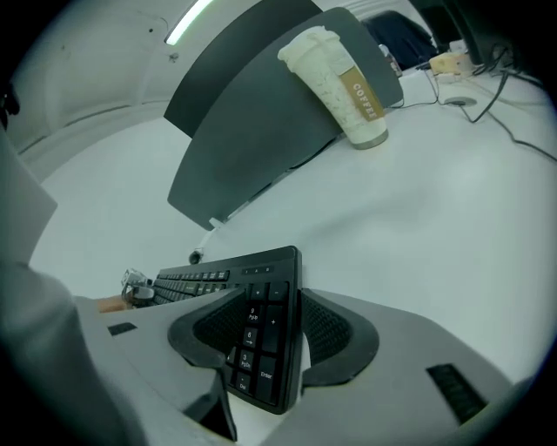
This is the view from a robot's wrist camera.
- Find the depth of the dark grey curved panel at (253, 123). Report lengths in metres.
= 0.251
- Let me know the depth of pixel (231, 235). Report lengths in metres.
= 0.368
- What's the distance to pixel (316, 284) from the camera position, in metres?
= 0.117
